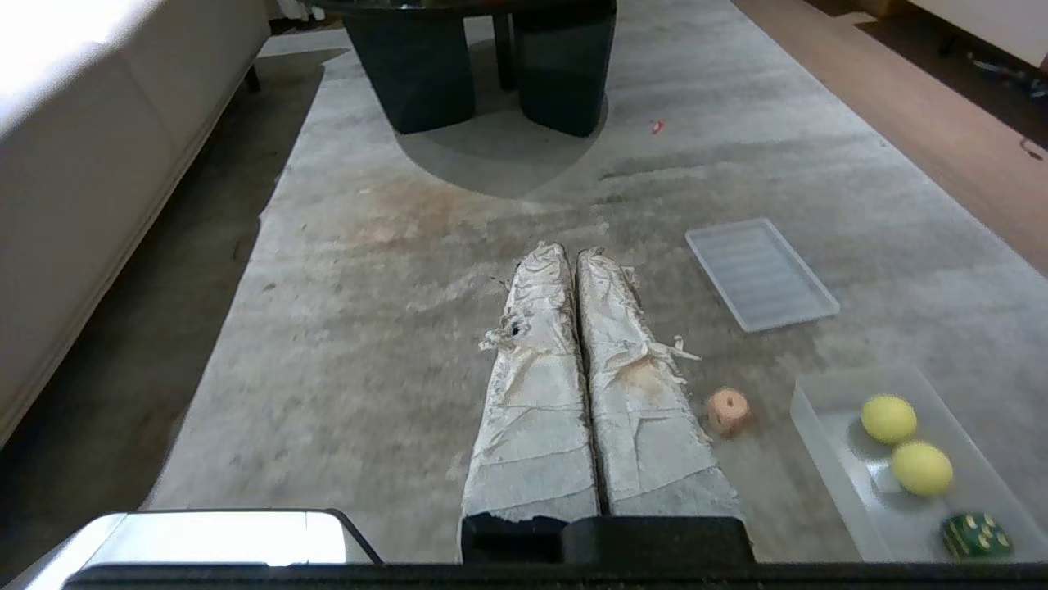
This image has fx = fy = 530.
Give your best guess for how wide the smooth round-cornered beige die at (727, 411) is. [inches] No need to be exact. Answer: ~3 inches
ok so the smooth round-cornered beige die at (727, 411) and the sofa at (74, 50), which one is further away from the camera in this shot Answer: the sofa
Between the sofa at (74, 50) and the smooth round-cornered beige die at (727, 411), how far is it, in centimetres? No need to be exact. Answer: ~127 centimetres
